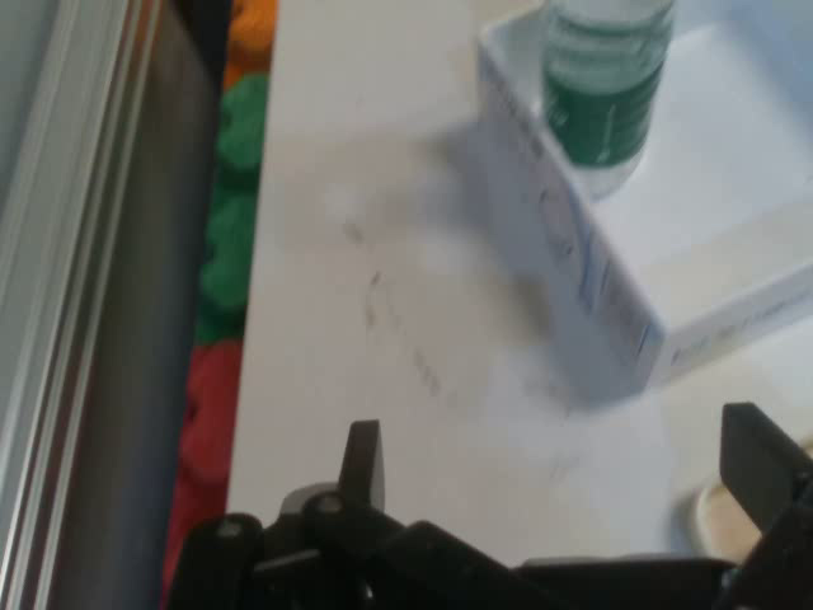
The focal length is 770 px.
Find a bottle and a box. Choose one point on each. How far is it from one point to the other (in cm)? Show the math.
Bottle: at (605, 47), depth ≈ 34.8 cm
Box: at (690, 263), depth ≈ 42.5 cm
Gap across the image ≈ 11.5 cm
Depth gap = 42.5 - 34.8 = 7.7 cm
Total distance = √(gap across the image² + depth gap²) = √(11.5² + 7.7²) = 13.8 cm
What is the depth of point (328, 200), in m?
0.47
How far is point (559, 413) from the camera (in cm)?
39.9
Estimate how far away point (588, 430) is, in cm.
39.4
